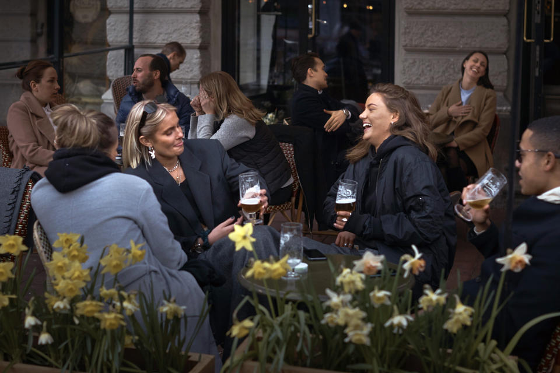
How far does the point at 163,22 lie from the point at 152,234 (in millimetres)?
5990

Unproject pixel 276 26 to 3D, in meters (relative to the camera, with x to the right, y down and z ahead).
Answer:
(-0.04, -1.95, 8.82)

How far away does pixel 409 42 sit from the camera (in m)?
7.62

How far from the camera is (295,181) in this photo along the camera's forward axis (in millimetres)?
5652

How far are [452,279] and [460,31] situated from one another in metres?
3.57

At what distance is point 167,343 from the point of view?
7.27 feet

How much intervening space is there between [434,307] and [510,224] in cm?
34

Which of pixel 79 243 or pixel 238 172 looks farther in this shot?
pixel 238 172

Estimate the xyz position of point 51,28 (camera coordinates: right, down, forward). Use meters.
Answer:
(-2.33, -1.61, 7.38)

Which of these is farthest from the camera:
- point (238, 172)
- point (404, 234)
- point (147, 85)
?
point (147, 85)

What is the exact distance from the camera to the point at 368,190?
3.66m

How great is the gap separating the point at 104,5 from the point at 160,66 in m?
2.53

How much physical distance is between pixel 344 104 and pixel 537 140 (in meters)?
3.86

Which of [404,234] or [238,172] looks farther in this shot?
[238,172]

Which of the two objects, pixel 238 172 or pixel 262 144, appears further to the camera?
pixel 262 144

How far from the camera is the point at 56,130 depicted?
2.84 metres

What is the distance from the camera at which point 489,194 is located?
8.54 feet

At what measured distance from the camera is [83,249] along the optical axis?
2225mm

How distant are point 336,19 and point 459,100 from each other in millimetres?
2544

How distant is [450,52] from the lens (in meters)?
7.59

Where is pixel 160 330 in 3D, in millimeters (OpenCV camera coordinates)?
(-361, 434, 2184)

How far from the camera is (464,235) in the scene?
627 cm

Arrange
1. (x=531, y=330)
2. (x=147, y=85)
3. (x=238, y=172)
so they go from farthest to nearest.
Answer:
(x=147, y=85), (x=238, y=172), (x=531, y=330)
